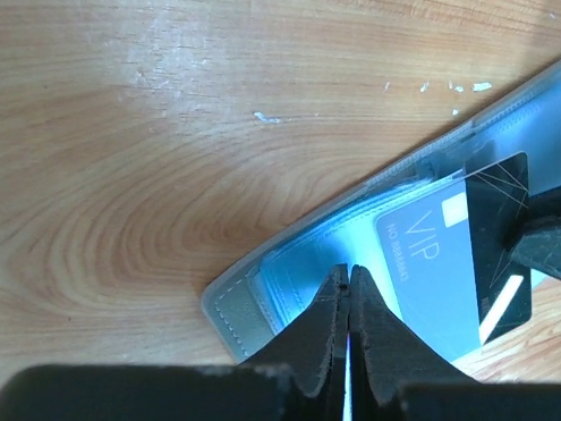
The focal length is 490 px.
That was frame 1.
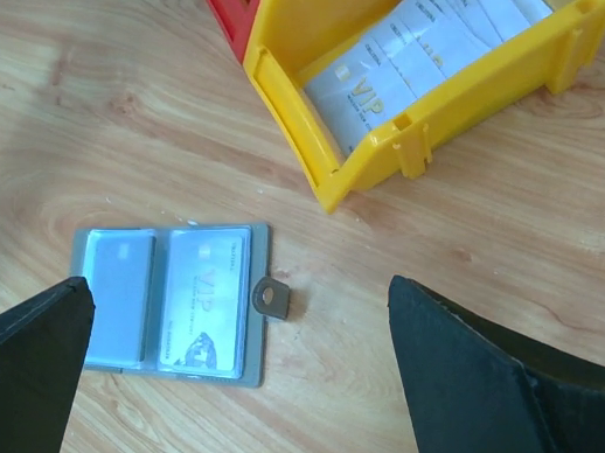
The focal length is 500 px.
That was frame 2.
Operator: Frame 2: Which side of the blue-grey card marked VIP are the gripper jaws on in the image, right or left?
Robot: right
